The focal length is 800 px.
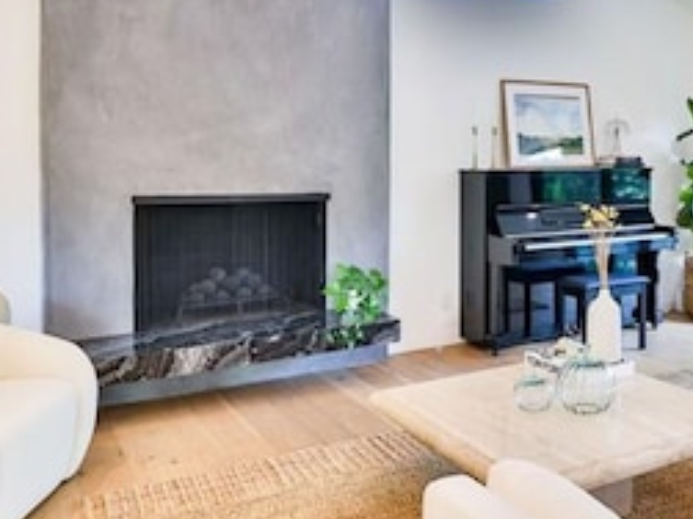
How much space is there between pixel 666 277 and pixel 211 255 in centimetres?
356

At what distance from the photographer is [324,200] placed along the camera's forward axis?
5.10m

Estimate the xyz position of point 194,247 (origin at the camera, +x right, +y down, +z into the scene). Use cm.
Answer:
(-85, -10, 505)

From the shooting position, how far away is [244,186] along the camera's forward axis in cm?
494

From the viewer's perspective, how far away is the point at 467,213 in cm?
545

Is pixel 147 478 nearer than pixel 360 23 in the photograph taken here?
Yes

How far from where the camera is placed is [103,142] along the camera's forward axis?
4649 mm

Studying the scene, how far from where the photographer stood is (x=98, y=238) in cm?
472

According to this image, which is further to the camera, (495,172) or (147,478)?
(495,172)

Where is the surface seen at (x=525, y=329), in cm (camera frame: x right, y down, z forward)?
(123, 47, 540)

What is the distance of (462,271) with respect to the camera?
218 inches

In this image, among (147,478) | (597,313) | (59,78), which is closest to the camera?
(597,313)

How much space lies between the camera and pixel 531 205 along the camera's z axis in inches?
211

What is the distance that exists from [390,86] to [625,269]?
212 cm

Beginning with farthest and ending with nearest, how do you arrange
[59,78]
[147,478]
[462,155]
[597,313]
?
1. [462,155]
2. [59,78]
3. [147,478]
4. [597,313]

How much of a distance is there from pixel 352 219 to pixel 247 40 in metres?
1.26

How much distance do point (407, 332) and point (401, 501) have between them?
2.34m

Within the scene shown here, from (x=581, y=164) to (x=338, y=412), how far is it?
265 cm

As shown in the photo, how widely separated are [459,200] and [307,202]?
1075mm

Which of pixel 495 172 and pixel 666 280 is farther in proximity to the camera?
pixel 666 280

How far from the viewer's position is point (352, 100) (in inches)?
201

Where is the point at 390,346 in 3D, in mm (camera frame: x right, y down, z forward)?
(324, 555, 5428)

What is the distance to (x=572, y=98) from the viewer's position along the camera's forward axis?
5712 mm
